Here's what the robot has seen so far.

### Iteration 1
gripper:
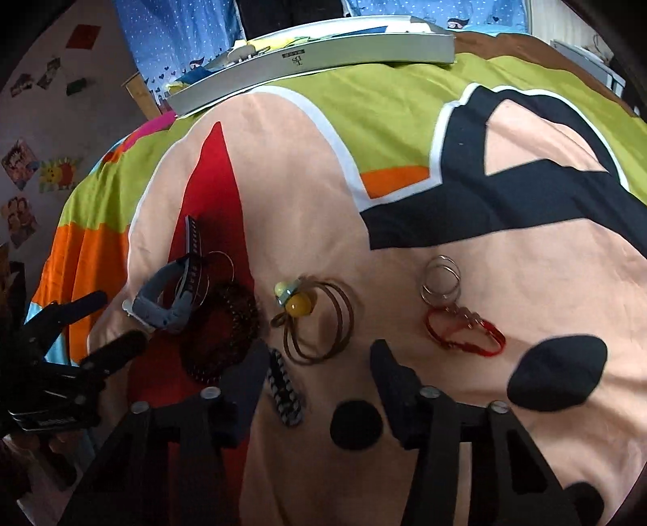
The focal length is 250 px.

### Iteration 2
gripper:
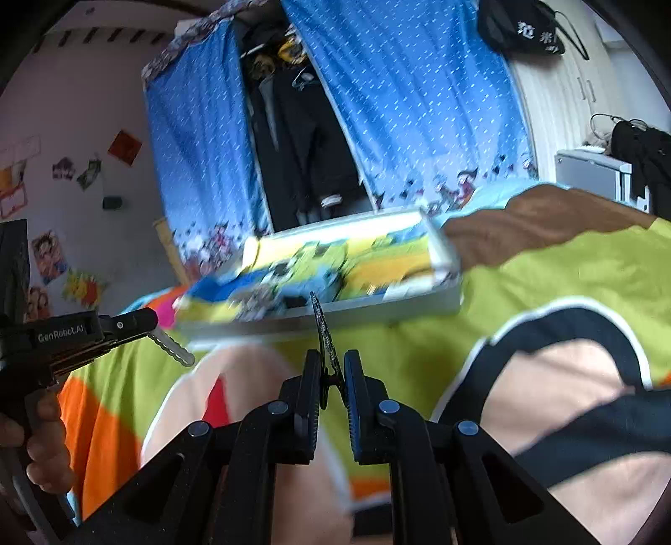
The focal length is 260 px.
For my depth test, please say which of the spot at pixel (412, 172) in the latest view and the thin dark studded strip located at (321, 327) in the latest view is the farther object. spot at pixel (412, 172) in the latest view
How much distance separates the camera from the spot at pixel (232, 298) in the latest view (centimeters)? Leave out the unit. 31.2

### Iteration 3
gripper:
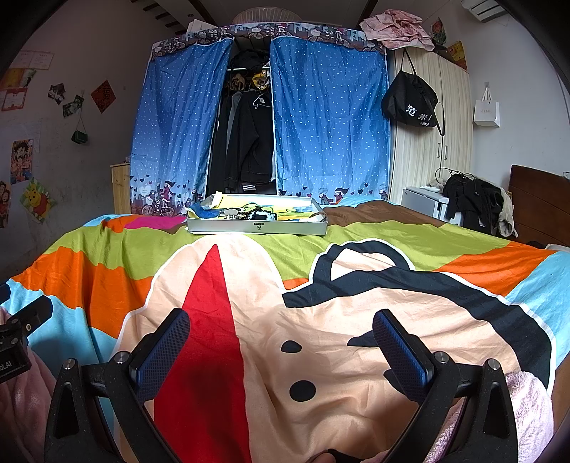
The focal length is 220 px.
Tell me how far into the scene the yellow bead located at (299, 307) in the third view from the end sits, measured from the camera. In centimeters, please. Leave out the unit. 17.0
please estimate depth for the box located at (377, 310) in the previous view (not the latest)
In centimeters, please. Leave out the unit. 22.9
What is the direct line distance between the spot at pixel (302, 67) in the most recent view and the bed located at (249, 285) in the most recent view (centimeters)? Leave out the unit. 122.1
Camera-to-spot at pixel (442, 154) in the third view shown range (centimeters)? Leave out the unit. 103.6
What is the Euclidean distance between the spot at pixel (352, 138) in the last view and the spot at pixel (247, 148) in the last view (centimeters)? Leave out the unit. 59.0
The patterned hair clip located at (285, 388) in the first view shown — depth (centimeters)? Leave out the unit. 14.7
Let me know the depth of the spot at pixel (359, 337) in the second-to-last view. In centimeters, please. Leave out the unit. 24.4
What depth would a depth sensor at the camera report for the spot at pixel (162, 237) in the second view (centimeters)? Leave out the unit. 145.4
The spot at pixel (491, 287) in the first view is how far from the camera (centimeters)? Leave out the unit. 13.8
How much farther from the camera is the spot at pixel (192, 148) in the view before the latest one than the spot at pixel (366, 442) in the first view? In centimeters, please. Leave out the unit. 81.7
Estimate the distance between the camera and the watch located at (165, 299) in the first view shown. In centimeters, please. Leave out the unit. 20.1
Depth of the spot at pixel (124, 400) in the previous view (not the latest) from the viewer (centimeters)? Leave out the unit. 30.4
